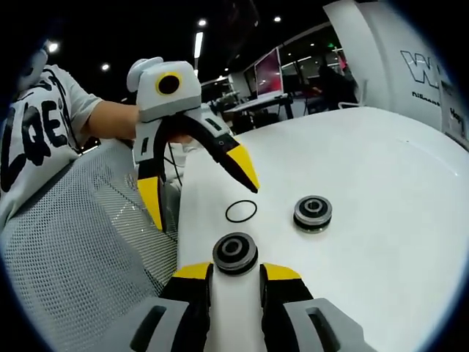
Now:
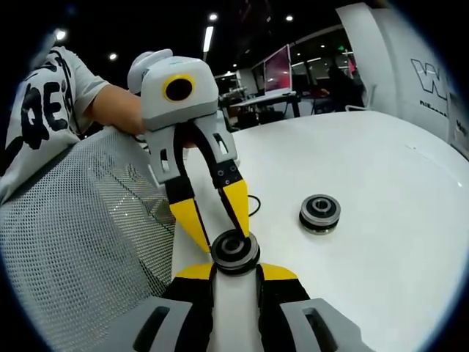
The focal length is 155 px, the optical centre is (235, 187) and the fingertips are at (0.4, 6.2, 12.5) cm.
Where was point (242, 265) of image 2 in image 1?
[241, 266]
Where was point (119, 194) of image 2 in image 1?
[119, 203]
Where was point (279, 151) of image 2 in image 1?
[273, 154]
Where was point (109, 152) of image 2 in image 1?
[108, 163]
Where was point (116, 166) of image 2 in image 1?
[115, 177]
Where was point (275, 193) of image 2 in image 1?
[270, 194]
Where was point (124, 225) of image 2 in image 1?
[127, 233]
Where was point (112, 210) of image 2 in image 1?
[114, 218]
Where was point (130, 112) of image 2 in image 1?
[124, 122]
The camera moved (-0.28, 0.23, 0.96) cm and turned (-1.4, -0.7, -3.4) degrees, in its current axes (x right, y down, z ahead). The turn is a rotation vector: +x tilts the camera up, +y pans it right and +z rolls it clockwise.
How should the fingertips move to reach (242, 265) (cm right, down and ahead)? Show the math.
Same point in image 1: (241, 266)
Lens distortion: small
Corrected for the turn = (241, 266) rotated by (1.4, 0.7, 3.4) degrees = (238, 262)
Disparity in x = 238 − 242 = -4 px, too small to triangulate
Depth ≈ 11.1 cm
Right of the camera ≈ 0.5 cm
Down from the camera ≈ 6.1 cm
From the fingertips = (right, down, depth) − fingertips = (0.5, 6.1, 11.1) − (0.4, 6.2, 12.5) = (0.1, -0.1, -1.4) cm
Would closing now pinch that exact spot? yes
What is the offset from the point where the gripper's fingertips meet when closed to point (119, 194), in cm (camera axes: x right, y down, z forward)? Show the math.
Same point in image 1: (119, 203)
Lens distortion: too large to triangulate
Depth ≈ 16.5 cm
Right of the camera ≈ -15.5 cm
Down from the camera ≈ 0.9 cm
From the fingertips = (right, down, depth) − fingertips = (-15.5, 0.9, 16.5) − (0.4, 6.2, 12.5) = (-15.9, -5.3, 4.0) cm
Would closing now pinch that exact spot? no
